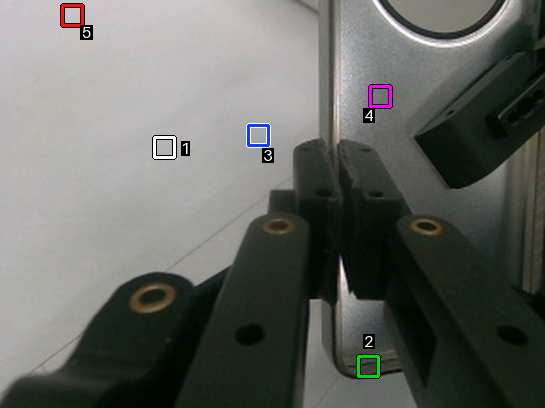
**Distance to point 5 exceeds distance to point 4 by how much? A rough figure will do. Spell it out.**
eighteen centimetres

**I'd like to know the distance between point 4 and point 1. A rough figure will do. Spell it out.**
fifteen centimetres

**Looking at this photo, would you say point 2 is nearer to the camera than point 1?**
yes

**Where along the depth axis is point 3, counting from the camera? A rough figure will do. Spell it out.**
twenty-five centimetres

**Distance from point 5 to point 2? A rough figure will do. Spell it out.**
thirty-three centimetres

